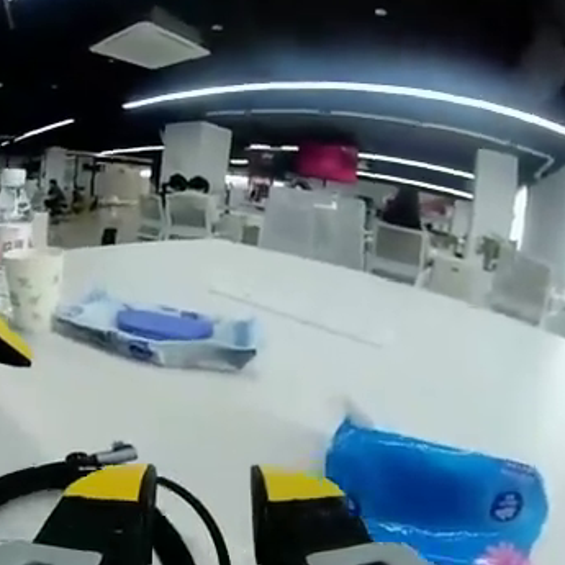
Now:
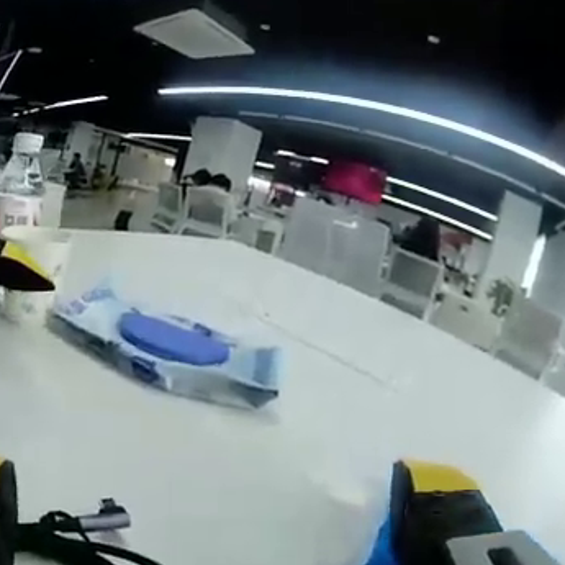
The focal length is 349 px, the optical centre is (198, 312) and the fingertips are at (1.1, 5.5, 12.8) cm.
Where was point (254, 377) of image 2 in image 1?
[235, 342]
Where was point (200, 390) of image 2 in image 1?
[189, 360]
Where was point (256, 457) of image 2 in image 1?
[243, 406]
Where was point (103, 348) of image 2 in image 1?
[104, 338]
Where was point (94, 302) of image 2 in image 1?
[90, 304]
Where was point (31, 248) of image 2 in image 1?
[30, 264]
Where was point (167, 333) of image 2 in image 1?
[159, 321]
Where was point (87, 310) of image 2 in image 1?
[86, 311]
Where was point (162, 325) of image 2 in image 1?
[154, 315]
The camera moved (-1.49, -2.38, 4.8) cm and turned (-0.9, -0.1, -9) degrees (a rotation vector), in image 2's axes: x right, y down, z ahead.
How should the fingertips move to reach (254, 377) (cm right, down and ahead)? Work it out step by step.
In image 1: (235, 342)
Lens distortion: small
With the camera's turn undone = (235, 342) rotated by (0.9, 0.1, 9) degrees = (231, 342)
Parallax in y = 342 − 377 = -35 px
Pixels from centre = 342 − 312 = 30 px
Depth = (focal length × move down − pixels from centre × move ahead) ÷ parallax = (349 × (-2.38) − 30 × 4.8) ÷ (-35) = (-830.62 − 144) ÷ (-35) = -974.62 ÷ (-35) = 27.8 cm
Right of the camera = (x − centre x) × depth ÷ focal length = (254 − 198) × 27.8 ÷ 349 = 4.5 cm
Down from the camera = (y − centre y) × depth ÷ focal length = (377 − 312) × 27.8 ÷ 349 = 5.2 cm
Offset = (right, down, depth) − fingertips = (4.5, 5.2, 27.8) − (1.1, 5.5, 12.8) = (3.4, -0.3, 15.0) cm
Is that point where the fingertips would close? no
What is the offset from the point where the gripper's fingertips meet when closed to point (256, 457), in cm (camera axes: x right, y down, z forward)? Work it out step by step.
In image 1: (243, 406)
Lens distortion: too large to triangulate
Depth by eye ≈ 21.8 cm
Right of the camera ≈ 3.8 cm
Down from the camera ≈ 9.7 cm
Offset = (right, down, depth) − fingertips = (3.8, 9.7, 21.8) − (1.1, 5.5, 12.8) = (2.7, 4.2, 9.0) cm
Is that point where the fingertips would close? no
